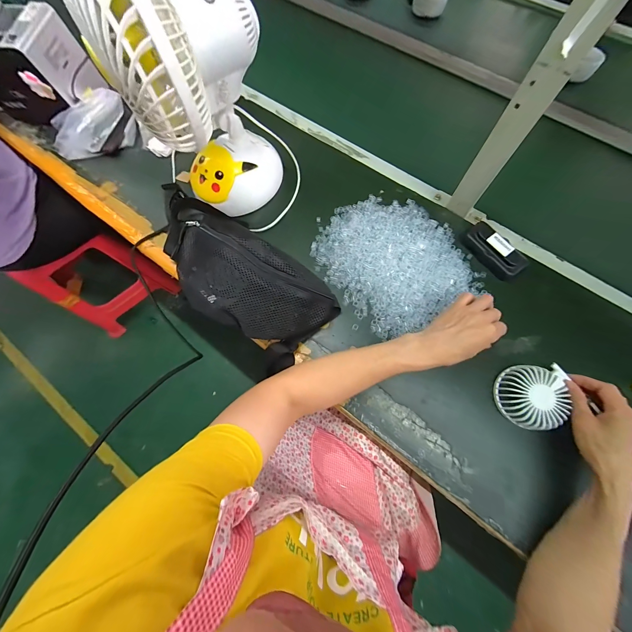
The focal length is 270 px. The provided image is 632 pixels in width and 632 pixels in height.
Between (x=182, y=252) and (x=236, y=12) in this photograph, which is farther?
(x=182, y=252)

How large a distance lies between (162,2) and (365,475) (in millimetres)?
608

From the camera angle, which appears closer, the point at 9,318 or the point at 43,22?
the point at 43,22

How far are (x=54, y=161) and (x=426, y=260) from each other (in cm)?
78.2

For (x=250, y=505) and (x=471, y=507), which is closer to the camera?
(x=250, y=505)

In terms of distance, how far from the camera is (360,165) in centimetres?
54.1

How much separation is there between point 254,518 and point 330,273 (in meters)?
0.348

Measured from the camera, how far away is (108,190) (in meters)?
0.551

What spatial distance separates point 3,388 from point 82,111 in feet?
3.900

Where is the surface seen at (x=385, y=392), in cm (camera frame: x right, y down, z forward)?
(10.5, 11.6, 40.9)

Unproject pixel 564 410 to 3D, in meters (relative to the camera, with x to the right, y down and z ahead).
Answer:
(0.342, 0.130, 0.371)

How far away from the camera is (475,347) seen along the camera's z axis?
1.165 feet

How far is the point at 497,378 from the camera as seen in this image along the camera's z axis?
0.411 meters

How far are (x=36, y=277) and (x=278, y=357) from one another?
0.926 m

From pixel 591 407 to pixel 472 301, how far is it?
0.732 ft

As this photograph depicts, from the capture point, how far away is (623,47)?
2.460 ft

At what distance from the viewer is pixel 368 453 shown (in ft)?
1.377

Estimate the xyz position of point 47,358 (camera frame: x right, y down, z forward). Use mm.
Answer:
(-1189, 188, 1196)

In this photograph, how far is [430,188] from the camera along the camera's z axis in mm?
523

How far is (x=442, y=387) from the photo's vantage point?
40.7cm

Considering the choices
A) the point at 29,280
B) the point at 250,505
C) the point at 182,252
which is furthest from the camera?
the point at 29,280

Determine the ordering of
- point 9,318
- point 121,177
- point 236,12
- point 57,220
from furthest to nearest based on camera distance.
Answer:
1. point 9,318
2. point 57,220
3. point 121,177
4. point 236,12

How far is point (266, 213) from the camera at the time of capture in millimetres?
505
